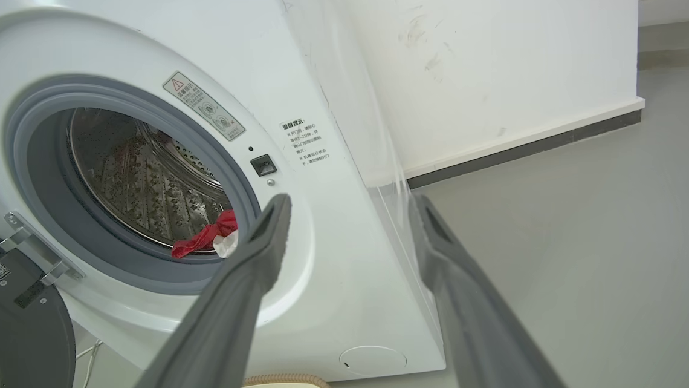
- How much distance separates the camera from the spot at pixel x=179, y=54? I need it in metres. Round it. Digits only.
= 0.25
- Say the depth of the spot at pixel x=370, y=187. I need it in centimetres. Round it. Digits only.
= 33
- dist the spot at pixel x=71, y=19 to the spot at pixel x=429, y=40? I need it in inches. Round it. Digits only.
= 28
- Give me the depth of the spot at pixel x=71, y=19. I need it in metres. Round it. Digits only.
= 0.25
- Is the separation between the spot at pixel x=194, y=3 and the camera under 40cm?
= yes
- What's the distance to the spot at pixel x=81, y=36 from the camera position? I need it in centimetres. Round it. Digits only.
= 26
